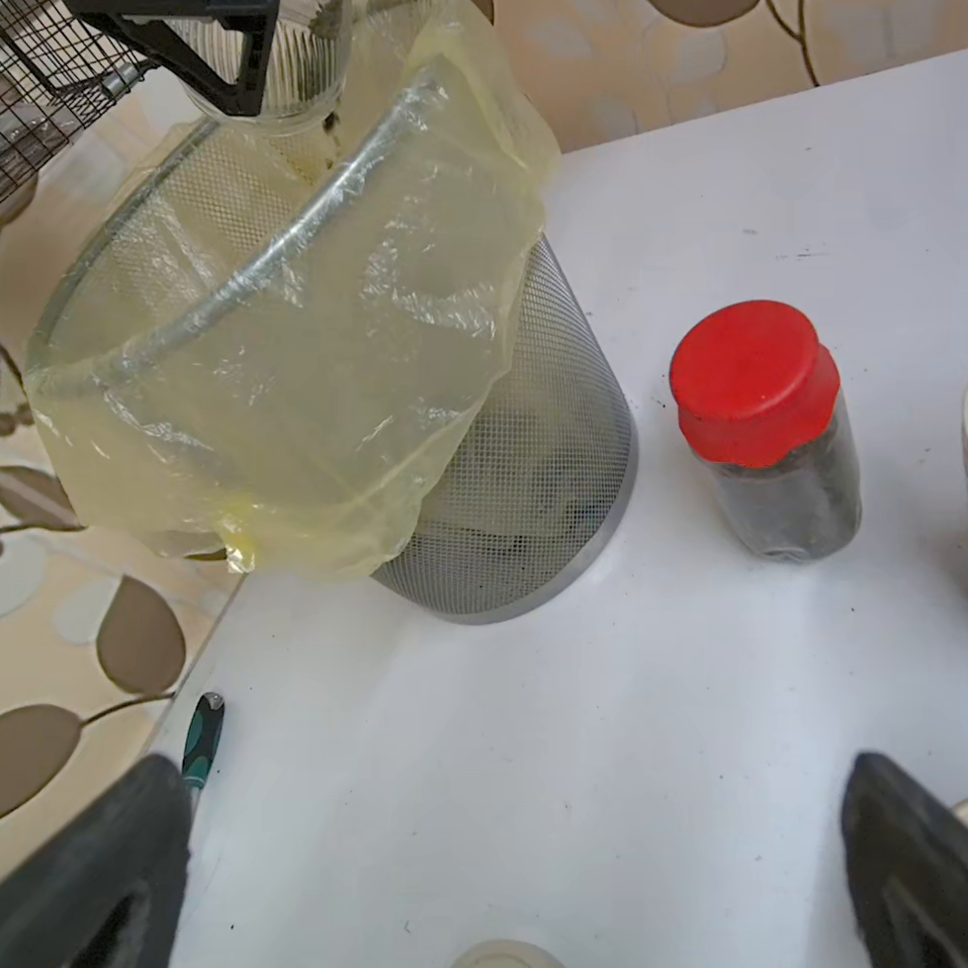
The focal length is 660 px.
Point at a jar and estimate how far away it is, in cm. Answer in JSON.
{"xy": [750, 372], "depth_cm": 28.2}
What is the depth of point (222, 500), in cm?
28.1
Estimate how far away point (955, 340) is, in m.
0.385
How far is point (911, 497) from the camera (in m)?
0.347
